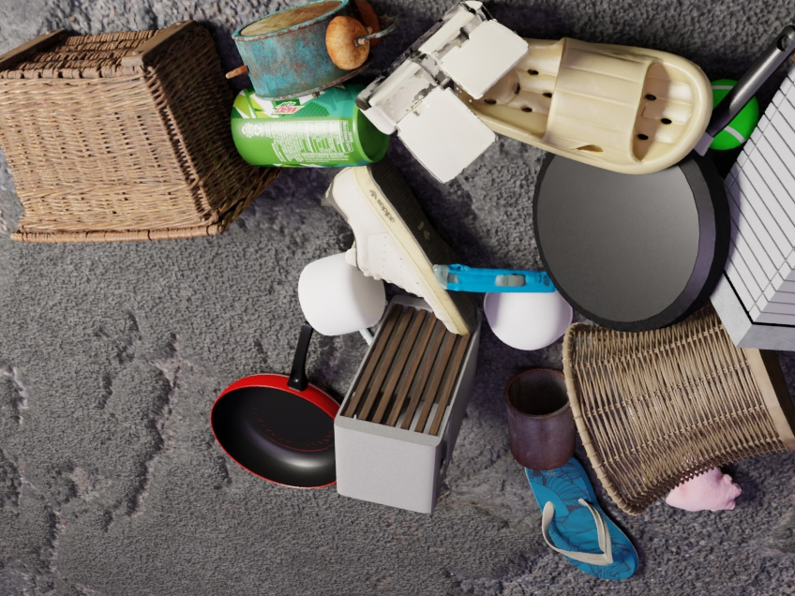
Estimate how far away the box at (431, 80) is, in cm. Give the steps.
Opposite edges: (404, 145), (517, 34)
Actual size parallel to the image plane ≈ 14.1 cm
Size in pixels = sqrt((517 - 404)^2 + (145 - 34)^2) = 158 px
Focal length ≈ 860 px
Depth = focal length * actual size / size in pixels = 860 * 14.1 / 158 = 76.7 cm
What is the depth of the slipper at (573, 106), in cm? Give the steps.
Opposite edges: (469, 99), (689, 153)
Actual size parallel to the image plane ≈ 20.6 cm
Size in pixels = sqrt((689 - 469)^2 + (153 - 99)^2) = 227 px
Depth = focal length * actual size / size in pixels = 860 * 20.6 / 227 = 78.0 cm
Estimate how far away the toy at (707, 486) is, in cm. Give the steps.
Opposite edges: (668, 492), (741, 492)
Actual size parallel to the image plane ≈ 9.8 cm
Size in pixels = 741 - 668 = 73 px
Depth = focal length * actual size / size in pixels = 860 * 9.8 / 73 = 115.5 cm
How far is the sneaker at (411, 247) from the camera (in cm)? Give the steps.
Opposite edges: (345, 168), (459, 335)
Actual size parallel to the image plane ≈ 23.0 cm
Size in pixels = sqrt((459 - 345)^2 + (335 - 168)^2) = 202 px
Depth = focal length * actual size / size in pixels = 860 * 23.0 / 202 = 97.9 cm
